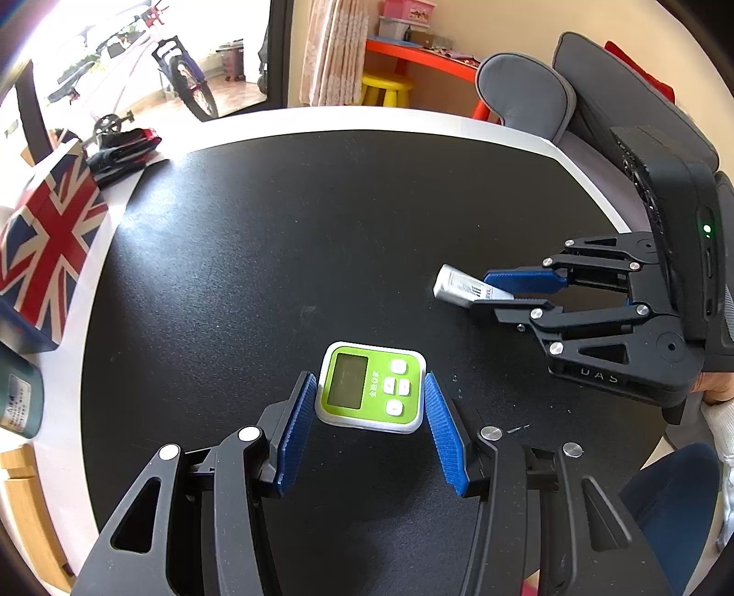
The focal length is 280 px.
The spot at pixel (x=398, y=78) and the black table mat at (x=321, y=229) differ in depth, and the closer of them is the black table mat at (x=321, y=229).
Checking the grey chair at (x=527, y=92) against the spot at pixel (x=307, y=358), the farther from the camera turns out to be the grey chair at (x=527, y=92).
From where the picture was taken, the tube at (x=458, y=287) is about 6.8 in away.
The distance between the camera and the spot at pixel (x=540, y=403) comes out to 6.0 in.
